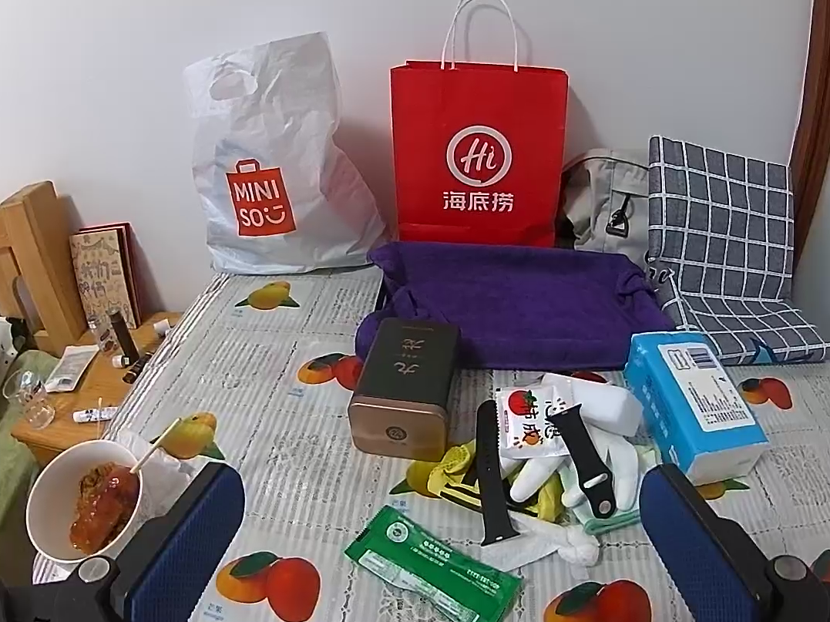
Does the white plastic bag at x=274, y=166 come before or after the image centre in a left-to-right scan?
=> Before
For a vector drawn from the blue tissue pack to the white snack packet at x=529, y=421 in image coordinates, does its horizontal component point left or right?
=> Left
